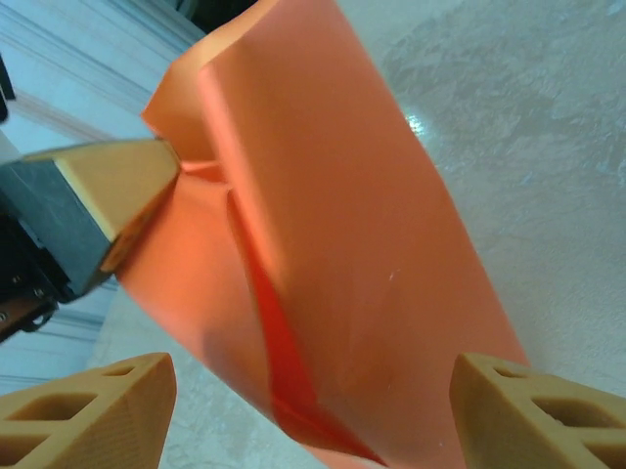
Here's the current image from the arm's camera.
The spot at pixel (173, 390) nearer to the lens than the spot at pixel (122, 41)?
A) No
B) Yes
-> B
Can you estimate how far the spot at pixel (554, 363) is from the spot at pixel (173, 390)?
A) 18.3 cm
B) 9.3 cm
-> A
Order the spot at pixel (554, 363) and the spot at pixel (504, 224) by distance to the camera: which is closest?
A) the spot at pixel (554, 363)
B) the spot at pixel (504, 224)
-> A
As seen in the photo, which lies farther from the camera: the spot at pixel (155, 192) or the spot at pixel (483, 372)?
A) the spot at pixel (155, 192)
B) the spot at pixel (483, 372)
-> A
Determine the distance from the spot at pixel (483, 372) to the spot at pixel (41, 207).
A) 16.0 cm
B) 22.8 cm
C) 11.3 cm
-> A
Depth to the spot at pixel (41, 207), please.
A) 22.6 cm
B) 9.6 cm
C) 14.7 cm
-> C
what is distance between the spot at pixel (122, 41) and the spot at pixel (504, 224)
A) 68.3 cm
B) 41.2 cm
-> A
